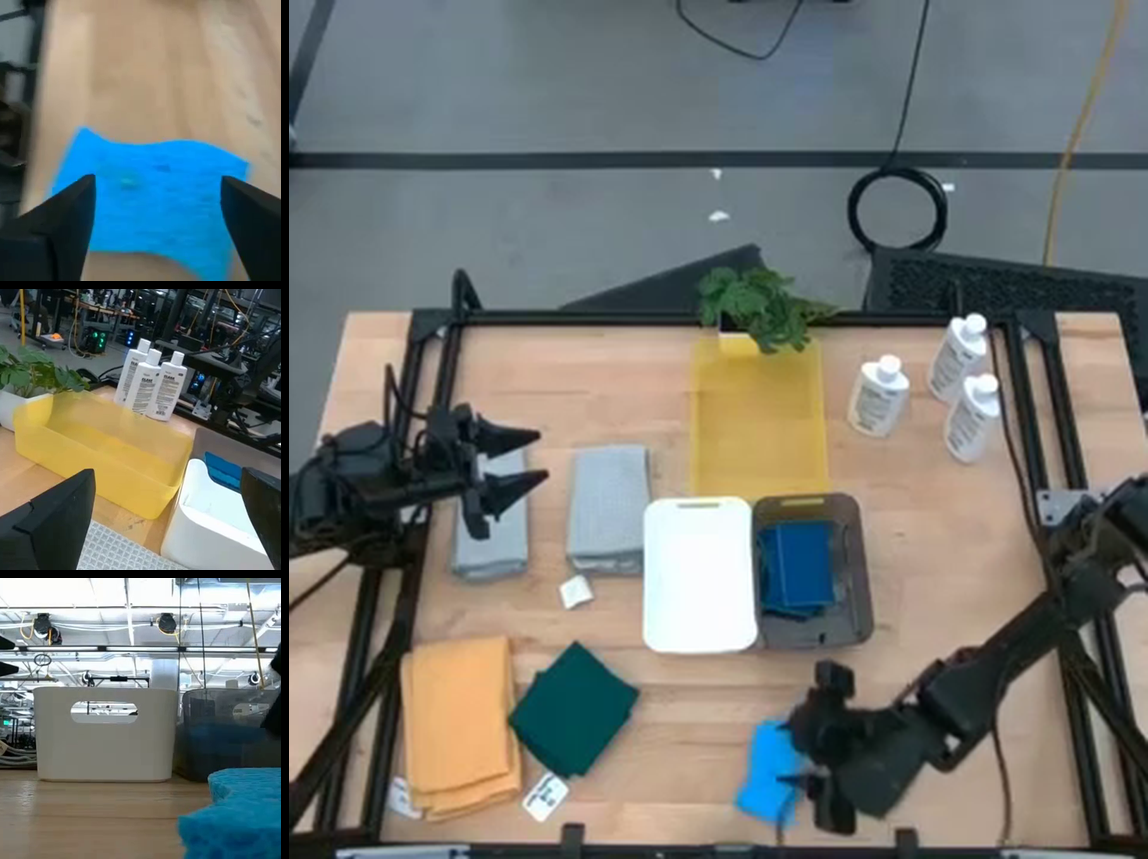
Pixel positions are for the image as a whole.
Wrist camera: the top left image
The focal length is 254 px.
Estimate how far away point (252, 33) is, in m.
0.18
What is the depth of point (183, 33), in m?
0.20
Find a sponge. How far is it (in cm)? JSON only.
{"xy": [149, 218], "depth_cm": 14.4}
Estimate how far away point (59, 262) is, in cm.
6.7
